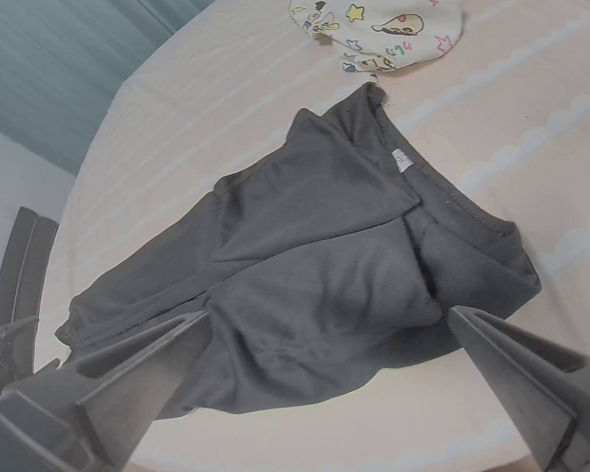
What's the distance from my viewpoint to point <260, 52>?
37.9 centimetres
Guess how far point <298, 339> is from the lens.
17.2 centimetres
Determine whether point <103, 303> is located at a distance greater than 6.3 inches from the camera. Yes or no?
yes
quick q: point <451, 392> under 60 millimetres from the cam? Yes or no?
no
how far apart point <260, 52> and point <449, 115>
35.2 centimetres
